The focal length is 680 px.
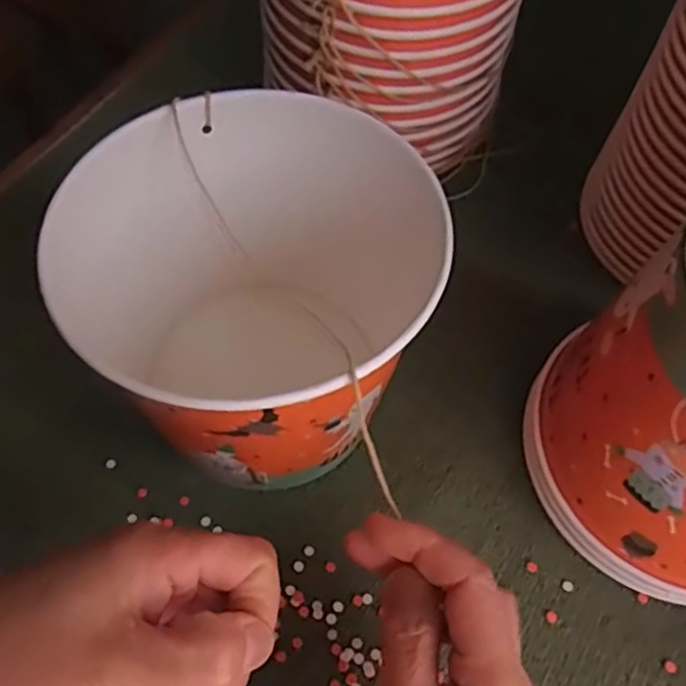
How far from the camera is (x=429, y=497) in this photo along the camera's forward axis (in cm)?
36.6

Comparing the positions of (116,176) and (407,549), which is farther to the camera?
(116,176)

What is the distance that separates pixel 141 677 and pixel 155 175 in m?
0.232

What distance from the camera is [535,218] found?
47.9cm

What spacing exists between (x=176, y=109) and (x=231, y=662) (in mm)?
239

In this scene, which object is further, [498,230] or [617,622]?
[498,230]

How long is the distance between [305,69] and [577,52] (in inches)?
20.84

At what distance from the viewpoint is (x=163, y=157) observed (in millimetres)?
332

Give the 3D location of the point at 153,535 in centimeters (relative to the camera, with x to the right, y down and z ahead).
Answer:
(-6.2, 6.3, 21.2)

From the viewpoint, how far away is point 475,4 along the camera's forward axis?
0.404 metres

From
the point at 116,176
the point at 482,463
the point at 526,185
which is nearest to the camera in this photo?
the point at 116,176

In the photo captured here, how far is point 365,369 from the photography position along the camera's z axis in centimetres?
25.2

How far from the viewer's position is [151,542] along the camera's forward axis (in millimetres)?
210

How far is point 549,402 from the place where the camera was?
37.2cm

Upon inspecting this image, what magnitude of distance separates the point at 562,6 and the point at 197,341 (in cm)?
65.5

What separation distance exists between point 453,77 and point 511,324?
160 mm

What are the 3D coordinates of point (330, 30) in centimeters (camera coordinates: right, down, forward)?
(-0.8, -17.3, 40.2)

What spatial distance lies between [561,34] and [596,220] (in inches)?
18.82

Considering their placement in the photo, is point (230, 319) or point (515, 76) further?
point (515, 76)

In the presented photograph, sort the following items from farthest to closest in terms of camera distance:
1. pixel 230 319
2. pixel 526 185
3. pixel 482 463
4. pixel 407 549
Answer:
pixel 526 185 > pixel 230 319 > pixel 482 463 > pixel 407 549

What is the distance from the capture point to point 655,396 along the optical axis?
0.278 m

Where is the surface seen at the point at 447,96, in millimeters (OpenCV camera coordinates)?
(64, -150, 445)

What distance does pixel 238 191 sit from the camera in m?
0.356
